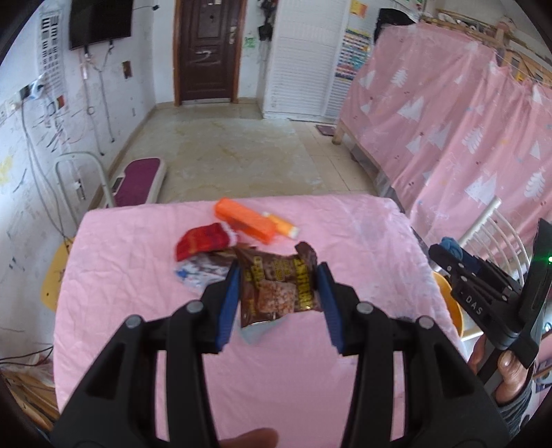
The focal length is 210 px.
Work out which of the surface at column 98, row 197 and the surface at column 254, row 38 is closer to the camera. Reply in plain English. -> The surface at column 98, row 197, by the look of it.
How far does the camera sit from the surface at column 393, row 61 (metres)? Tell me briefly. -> About 1.19 meters from the camera.
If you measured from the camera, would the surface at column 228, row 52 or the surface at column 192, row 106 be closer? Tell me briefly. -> Going with the surface at column 228, row 52.
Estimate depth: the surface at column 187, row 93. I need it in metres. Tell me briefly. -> That's 2.35 meters.
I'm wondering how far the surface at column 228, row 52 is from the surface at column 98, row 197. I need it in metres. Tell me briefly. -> About 2.29 meters.
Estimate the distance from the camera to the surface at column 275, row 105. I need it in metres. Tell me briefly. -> That's 2.26 meters.
